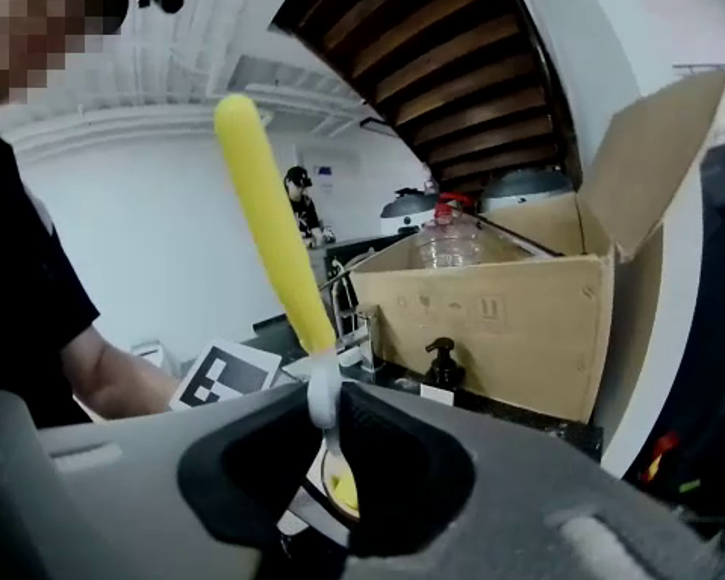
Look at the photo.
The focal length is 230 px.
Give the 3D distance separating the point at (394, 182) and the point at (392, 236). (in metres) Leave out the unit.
2.76
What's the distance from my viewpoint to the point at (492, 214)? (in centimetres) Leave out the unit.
72
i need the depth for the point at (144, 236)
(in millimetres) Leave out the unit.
1490
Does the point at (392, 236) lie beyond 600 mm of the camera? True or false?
True.
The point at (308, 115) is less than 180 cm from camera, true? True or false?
False.
